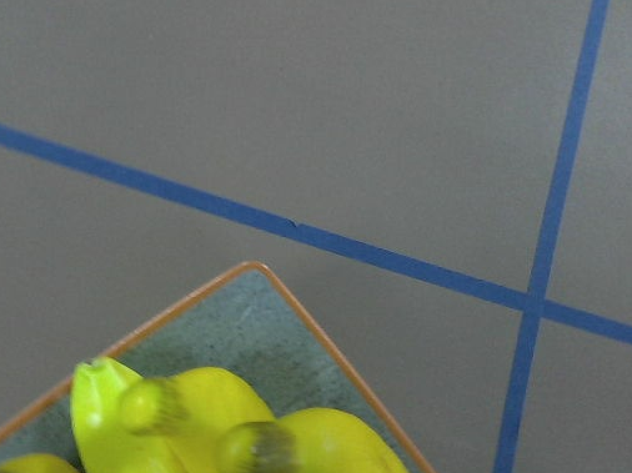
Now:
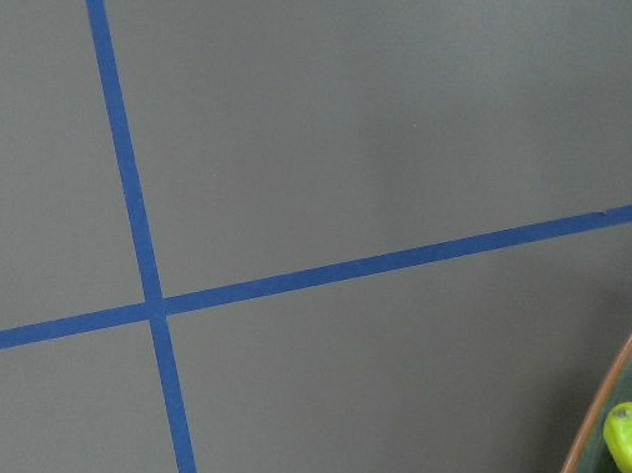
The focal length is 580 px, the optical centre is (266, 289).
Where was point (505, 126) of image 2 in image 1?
[251, 129]
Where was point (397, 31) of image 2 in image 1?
[180, 8]
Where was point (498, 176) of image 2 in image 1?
[225, 173]
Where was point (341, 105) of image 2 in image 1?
[96, 54]
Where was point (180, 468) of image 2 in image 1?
out of view
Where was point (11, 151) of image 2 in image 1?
out of view
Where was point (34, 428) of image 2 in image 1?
out of view
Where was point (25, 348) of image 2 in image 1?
out of view
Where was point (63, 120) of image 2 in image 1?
out of view
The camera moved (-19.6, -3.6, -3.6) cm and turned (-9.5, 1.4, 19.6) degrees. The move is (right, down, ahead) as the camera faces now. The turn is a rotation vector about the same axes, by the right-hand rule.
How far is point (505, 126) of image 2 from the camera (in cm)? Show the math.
Same point in image 1: (251, 129)
Lens distortion: small
Corrected for the turn = (251, 129) rotated by (9.5, -1.4, -19.6) degrees = (163, 39)
Disparity in x = 163 - 505 = -342 px
Pixels from centre = 163 - 266 = -103 px
Depth = (focal length * move right - pixels from centre * move ahead) / disparity = (580 * (-19.6) - (-103) * (-3.6)) / (-342) = (-11368 - 370.8) / (-342) = -11738.8 / (-342) = 34.3 cm
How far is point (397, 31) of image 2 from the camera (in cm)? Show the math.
Same point in image 1: (180, 8)
Lens distortion: small
Corrected for the turn = (180, 8) rotated by (9.5, -1.4, -19.6) degrees = (41, -68)
Disparity in x = 41 - 397 = -356 px
Pixels from centre = 41 - 266 = -225 px
Depth = (focal length * move right - pixels from centre * move ahead) / disparity = (580 * (-19.6) - (-225) * (-3.6)) / (-356) = (-11368 - 810) / (-356) = -12178 / (-356) = 34.2 cm
